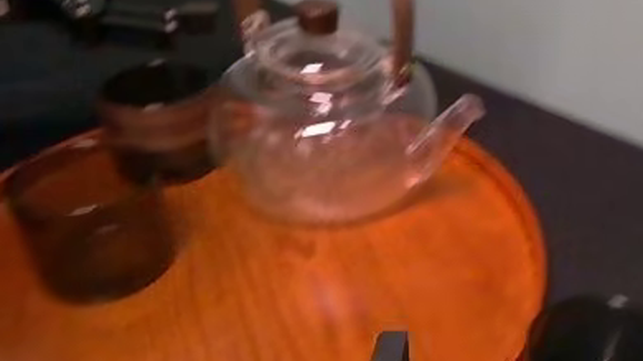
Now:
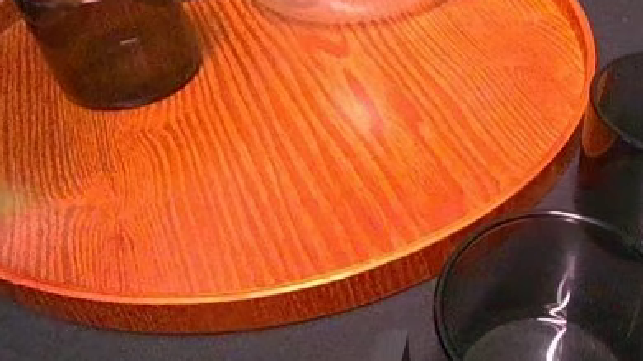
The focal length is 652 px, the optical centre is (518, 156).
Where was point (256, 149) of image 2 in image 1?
[213, 355]
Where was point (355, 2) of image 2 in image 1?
[327, 204]
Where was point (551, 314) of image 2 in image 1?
out of view
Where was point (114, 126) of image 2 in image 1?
[78, 323]
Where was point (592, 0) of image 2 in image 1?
[550, 208]
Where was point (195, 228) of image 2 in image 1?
out of view
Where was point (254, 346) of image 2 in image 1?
out of view
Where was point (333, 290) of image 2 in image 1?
out of view
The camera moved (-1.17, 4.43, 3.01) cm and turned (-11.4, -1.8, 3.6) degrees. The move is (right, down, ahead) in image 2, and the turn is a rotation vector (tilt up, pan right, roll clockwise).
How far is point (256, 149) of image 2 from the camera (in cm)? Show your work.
Match in image 1: (213, 355)
Lens distortion: small
With the camera's turn undone = (213, 355) rotated by (11.4, 1.8, -3.6) degrees = (258, 235)
Disparity in y = 235 − 149 = 86 px
Pixels from centre = 235 − 156 = 79 px
Depth = (focal length × move down − pixels from centre × move ahead) / disparity = (652 × 4.43 − 79 × 3.01) / 86 = (2888.36 − 237.79) / 86 = 2650.57 / 86 = 30.8 cm
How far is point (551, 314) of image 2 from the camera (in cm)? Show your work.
Match in image 1: out of view, so can't triangulate
Estimated depth ≈ 21.8 cm
